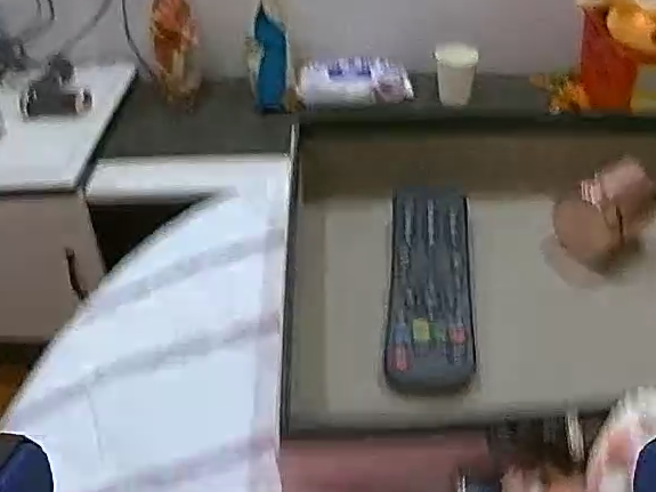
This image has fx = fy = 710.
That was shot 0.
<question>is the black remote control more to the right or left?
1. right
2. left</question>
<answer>1</answer>
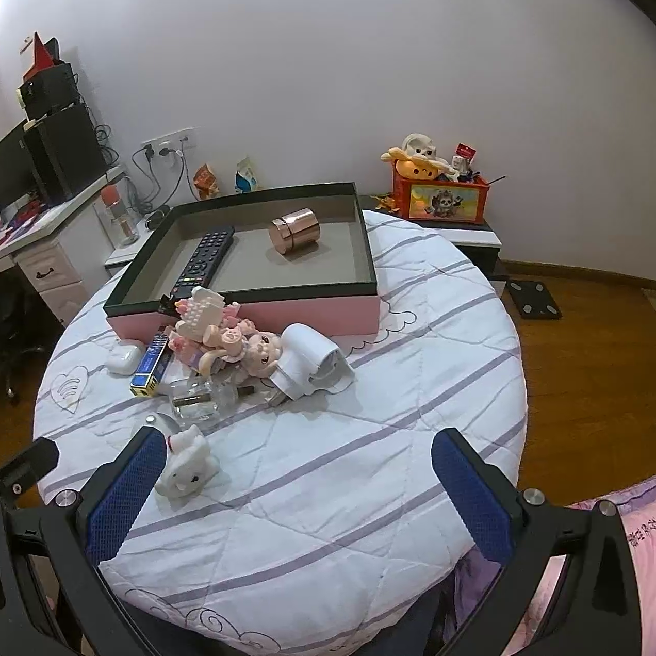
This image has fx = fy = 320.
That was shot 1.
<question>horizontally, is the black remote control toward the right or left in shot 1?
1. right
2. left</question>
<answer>2</answer>
